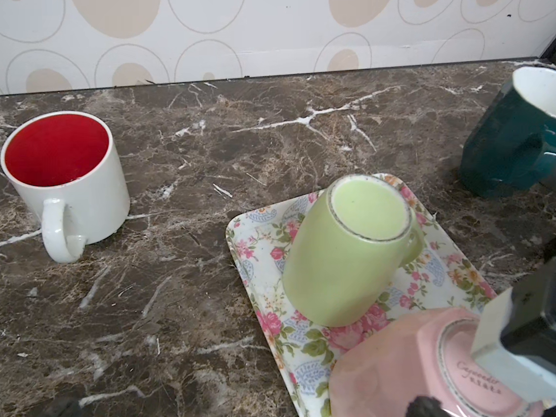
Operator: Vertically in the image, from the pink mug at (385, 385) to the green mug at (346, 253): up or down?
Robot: up
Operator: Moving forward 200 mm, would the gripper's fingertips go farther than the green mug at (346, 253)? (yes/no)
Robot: Yes
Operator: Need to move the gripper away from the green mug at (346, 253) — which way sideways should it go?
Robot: left
